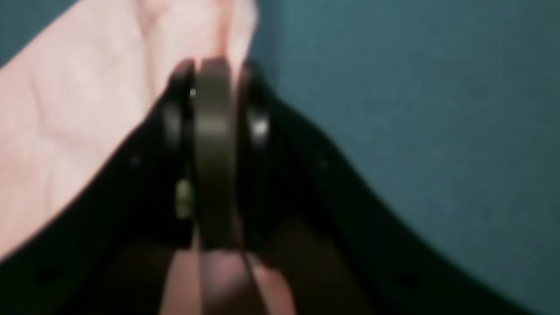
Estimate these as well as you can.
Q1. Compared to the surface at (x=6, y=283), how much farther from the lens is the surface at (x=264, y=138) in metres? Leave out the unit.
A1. 0.04

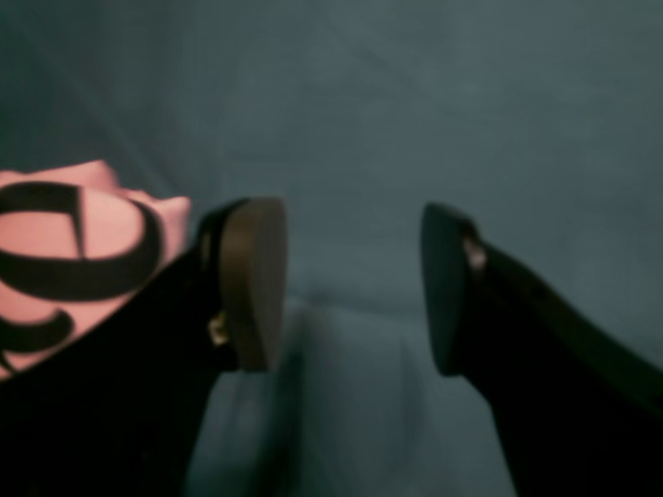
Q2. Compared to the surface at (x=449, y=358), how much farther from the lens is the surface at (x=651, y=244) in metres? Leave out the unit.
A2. 0.06

